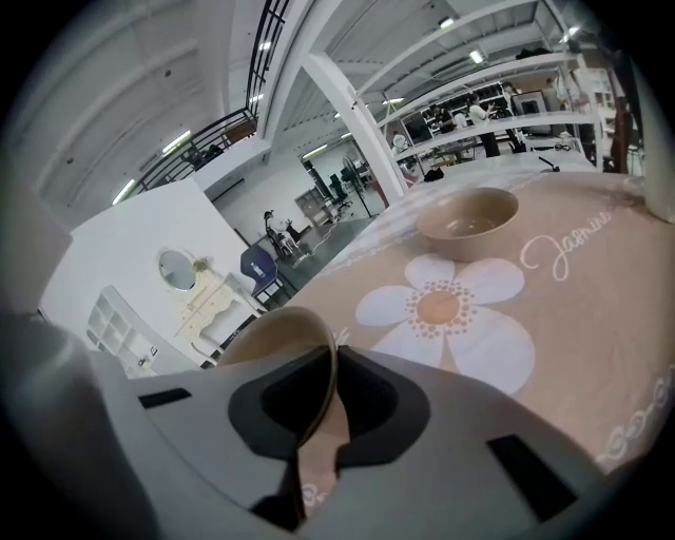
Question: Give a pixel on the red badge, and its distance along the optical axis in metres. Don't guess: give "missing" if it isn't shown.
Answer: missing

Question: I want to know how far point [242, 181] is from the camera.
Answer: 3.54 m

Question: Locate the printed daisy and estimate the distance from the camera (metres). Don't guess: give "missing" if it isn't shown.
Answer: [444, 309], 0.13 m

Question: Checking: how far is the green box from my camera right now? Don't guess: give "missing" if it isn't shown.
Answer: missing

